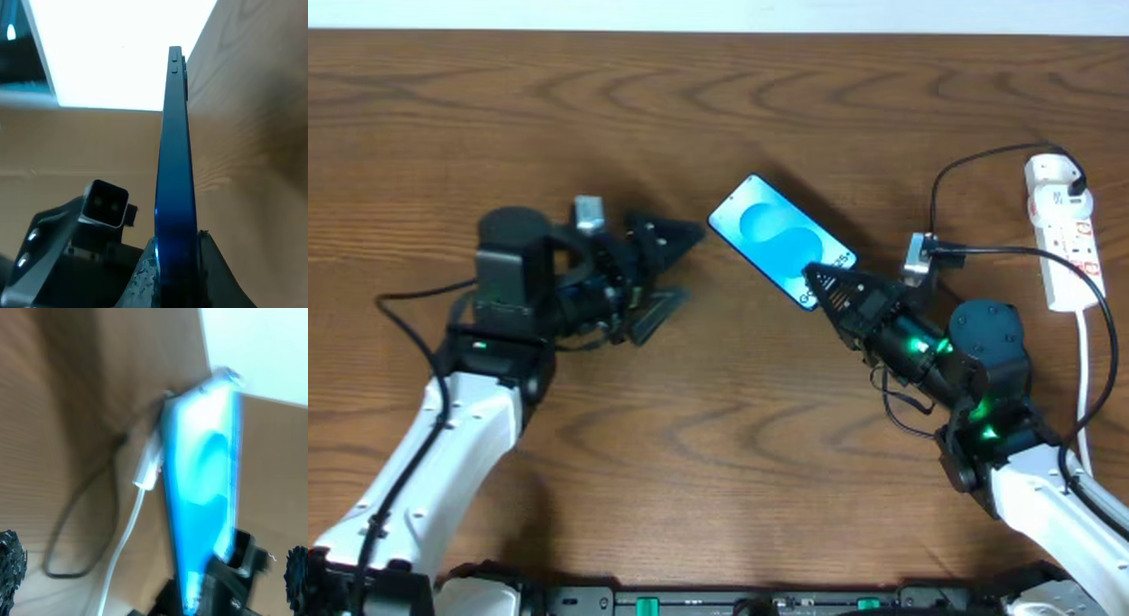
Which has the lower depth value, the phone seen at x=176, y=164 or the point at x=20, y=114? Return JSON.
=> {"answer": "phone seen at x=176, y=164"}
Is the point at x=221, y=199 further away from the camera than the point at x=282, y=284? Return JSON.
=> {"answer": true}
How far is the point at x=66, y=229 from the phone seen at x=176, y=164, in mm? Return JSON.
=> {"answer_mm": 132}
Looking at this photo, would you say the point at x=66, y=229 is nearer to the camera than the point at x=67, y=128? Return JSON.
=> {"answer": true}
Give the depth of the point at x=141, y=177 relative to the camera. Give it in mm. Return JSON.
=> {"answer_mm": 936}
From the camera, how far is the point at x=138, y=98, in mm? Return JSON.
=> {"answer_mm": 921}
